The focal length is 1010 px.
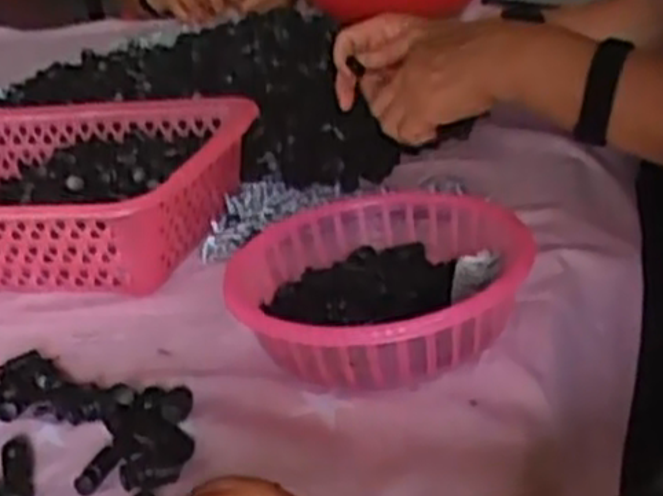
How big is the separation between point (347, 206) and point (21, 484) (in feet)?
0.837

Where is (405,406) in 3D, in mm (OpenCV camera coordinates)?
(37, 80, 505)

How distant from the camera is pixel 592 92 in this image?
692 mm

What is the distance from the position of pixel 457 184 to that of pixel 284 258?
171 millimetres

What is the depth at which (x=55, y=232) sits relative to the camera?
2.070 feet

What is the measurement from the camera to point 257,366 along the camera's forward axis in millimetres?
558

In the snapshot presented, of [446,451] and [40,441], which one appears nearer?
[446,451]

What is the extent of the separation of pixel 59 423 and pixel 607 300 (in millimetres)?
330

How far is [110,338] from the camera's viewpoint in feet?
1.989

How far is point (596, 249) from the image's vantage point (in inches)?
24.78

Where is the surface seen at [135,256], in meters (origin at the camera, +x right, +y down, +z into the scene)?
(-0.122, 0.006, 0.631)

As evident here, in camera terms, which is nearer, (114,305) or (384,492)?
(384,492)

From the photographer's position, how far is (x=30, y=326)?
0.629 m

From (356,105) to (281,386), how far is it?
356 mm

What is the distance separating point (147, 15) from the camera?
142.5 centimetres

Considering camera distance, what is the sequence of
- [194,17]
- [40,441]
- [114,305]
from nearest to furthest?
1. [40,441]
2. [114,305]
3. [194,17]

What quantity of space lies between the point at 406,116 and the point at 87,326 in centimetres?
29.1

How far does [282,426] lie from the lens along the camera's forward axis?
19.66 inches

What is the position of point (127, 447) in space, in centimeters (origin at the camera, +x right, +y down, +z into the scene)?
(-10.2, 10.0, 50.3)

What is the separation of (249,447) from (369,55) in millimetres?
462

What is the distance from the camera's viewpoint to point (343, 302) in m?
0.563

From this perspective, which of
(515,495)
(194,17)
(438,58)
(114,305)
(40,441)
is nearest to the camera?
(515,495)

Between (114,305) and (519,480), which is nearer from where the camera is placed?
(519,480)
